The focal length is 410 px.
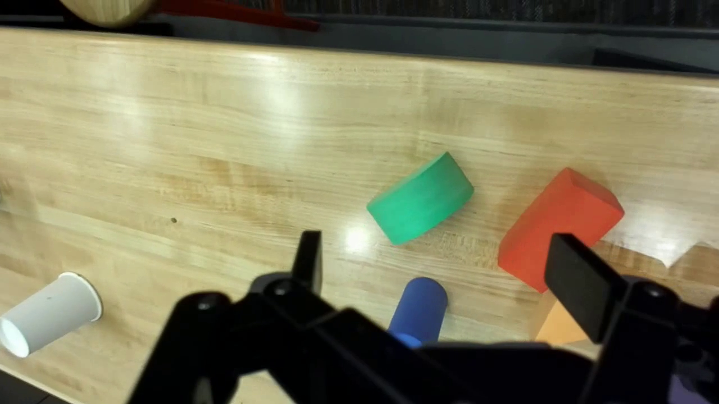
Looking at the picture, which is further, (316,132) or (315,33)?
(315,33)

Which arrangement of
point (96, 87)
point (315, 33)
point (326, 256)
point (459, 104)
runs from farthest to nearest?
point (315, 33), point (96, 87), point (326, 256), point (459, 104)

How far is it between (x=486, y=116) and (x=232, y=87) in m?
0.22

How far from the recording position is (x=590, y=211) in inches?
9.93

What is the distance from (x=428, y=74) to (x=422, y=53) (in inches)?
41.33

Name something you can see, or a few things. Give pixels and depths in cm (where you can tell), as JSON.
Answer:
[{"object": "blue cylinder", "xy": [421, 309], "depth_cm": 31.8}, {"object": "green half-round block", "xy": [421, 200], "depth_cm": 29.0}, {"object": "orange wedge", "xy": [561, 325], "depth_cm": 28.5}, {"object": "red block", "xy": [553, 230]}]

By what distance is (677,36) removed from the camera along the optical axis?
3.390ft

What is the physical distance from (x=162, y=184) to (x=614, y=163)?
41.0cm

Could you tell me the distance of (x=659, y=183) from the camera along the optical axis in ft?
0.88

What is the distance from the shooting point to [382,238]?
35.9cm

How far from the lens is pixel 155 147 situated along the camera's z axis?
420mm

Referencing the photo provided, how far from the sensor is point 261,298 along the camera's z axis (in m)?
0.11

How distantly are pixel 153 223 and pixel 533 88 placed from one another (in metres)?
0.41

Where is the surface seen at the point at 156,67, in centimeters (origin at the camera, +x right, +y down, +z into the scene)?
(-18.9, -12.6, 38.2)

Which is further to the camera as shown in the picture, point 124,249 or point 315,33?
point 315,33

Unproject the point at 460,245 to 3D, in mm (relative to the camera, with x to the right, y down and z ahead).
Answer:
(81, 35, 335)

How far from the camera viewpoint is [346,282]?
0.39m

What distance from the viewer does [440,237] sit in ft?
1.11
